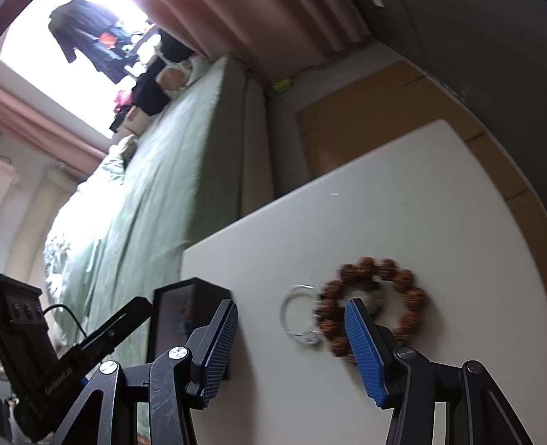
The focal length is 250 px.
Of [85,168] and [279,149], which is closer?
[279,149]

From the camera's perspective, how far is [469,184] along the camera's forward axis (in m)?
0.17

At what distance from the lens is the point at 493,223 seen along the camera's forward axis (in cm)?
14.7

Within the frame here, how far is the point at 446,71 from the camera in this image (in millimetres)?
642

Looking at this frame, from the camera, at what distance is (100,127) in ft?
5.43

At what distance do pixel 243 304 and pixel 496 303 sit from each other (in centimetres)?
26.2

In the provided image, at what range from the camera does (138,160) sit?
123.4 centimetres

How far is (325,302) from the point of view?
20.1cm

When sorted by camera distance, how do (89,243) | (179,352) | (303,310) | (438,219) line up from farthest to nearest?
1. (89,243)
2. (303,310)
3. (438,219)
4. (179,352)

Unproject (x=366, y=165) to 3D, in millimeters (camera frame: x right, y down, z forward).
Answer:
(104, -66, 261)

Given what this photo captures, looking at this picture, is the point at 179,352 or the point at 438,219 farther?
the point at 438,219

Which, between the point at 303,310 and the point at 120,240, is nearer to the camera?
the point at 303,310

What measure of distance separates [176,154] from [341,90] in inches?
35.01

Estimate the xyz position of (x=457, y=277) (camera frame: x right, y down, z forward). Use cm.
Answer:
(14.6, 4.1, 15.4)

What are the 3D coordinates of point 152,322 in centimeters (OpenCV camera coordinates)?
(-16.9, 13.3, 29.4)

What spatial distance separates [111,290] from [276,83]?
4.946 feet

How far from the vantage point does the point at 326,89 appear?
1210 millimetres

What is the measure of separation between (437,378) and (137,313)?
0.18 meters

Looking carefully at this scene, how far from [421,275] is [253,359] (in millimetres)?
189

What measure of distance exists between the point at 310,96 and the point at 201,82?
602 mm

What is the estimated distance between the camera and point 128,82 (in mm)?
1760

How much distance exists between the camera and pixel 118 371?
60mm

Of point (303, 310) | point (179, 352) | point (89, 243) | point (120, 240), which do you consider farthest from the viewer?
point (89, 243)
